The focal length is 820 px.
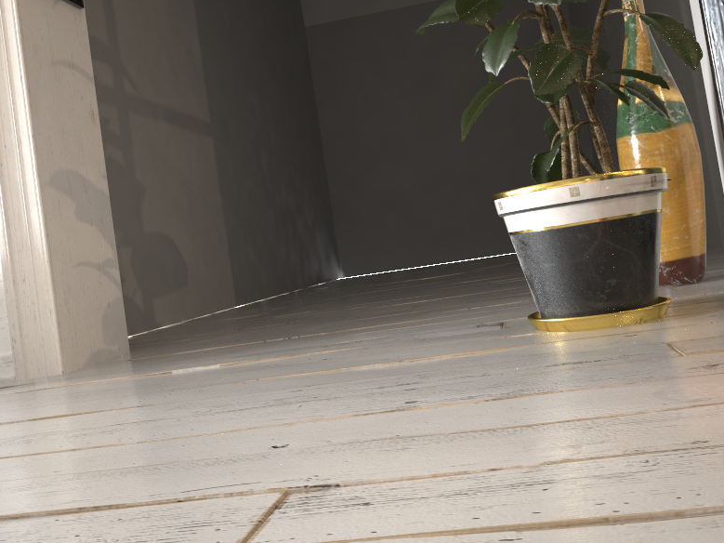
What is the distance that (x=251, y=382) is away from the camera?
1615mm

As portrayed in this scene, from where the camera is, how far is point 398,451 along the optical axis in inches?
34.9

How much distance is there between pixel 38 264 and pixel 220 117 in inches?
124

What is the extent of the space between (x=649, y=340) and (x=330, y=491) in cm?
79

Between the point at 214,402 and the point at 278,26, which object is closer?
the point at 214,402

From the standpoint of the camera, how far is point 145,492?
0.87 m

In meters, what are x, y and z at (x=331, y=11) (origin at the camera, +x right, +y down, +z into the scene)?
(-0.32, -2.67, 8.28)

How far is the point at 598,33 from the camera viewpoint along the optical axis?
165cm

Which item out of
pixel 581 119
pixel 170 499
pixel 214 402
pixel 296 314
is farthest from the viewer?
pixel 581 119

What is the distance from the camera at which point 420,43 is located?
8.14 meters

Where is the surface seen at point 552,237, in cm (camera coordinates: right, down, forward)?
(37, -7, 161)

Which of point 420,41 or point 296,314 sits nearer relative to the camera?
point 296,314

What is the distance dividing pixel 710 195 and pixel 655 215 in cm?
222

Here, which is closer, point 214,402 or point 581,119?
point 214,402

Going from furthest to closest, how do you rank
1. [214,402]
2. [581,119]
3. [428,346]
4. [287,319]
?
[581,119] → [287,319] → [428,346] → [214,402]

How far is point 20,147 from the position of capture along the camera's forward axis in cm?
238

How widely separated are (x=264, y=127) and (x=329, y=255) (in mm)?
1938

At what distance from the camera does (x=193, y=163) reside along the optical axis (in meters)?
4.79

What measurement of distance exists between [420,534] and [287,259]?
5.90 metres

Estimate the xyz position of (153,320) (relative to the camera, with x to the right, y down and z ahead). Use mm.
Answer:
(-1007, 233, 4014)

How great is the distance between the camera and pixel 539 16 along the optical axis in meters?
1.71

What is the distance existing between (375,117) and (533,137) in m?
1.59

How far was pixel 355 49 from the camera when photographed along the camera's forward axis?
27.1 ft
